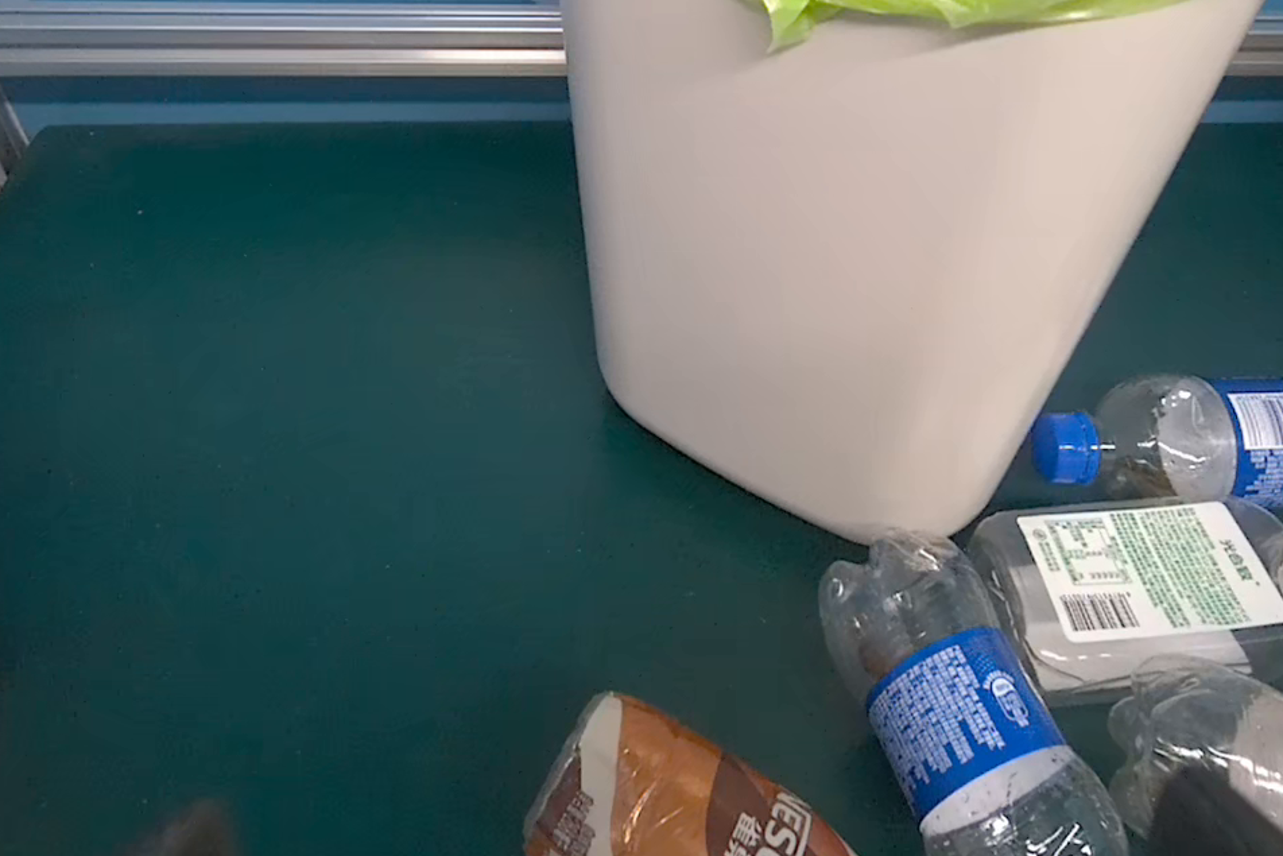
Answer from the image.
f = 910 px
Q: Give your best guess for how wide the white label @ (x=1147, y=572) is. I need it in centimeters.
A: roughly 5.0 centimeters
